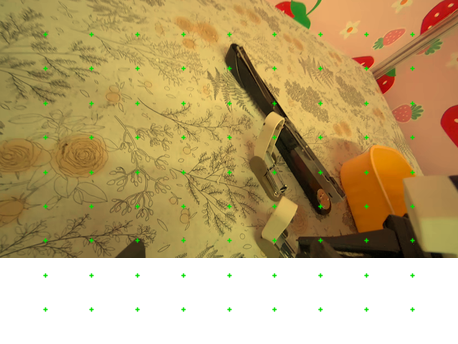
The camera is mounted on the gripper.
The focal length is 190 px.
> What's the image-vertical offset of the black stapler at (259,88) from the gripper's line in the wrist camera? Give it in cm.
Just 2.5 cm up.
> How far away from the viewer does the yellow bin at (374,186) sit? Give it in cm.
About 28.7 cm.
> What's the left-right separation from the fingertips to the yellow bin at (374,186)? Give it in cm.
Close to 22.6 cm right.
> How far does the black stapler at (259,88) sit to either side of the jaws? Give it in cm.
Around 5.0 cm right.
